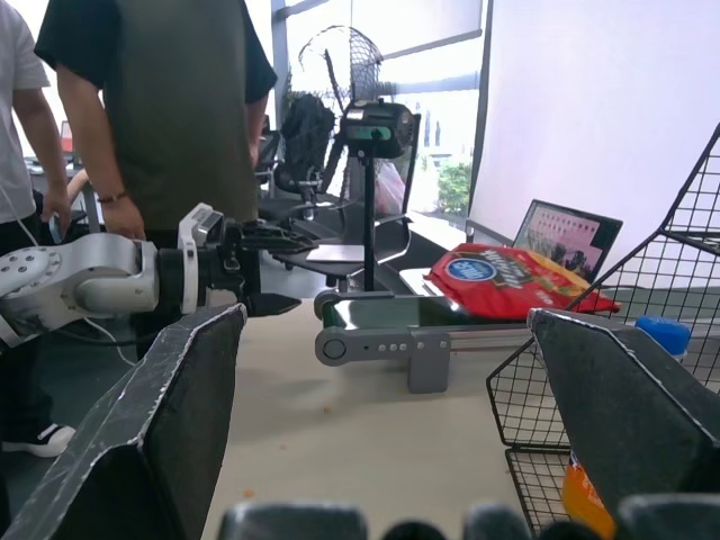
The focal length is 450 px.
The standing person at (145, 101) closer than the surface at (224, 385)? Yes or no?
no
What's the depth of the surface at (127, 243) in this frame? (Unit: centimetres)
36.4
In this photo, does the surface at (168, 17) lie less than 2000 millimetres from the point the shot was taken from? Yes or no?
yes
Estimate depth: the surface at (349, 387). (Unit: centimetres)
47.7
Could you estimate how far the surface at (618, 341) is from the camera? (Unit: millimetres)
75
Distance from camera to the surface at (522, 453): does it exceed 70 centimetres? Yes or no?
no
